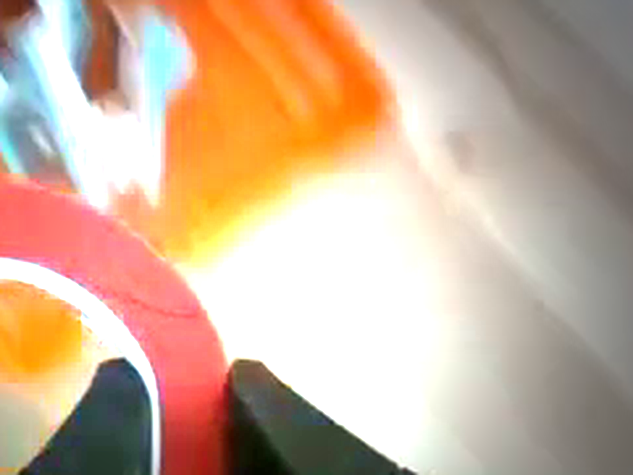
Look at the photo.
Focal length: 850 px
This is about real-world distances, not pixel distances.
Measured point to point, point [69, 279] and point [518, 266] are 19.7 cm apart.
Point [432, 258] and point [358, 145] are 6.8 cm apart.
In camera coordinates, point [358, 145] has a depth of 22.1 cm.
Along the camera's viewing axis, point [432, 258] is 27.7 cm out.
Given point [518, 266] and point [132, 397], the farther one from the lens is point [518, 266].
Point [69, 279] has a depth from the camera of 10.5 cm.
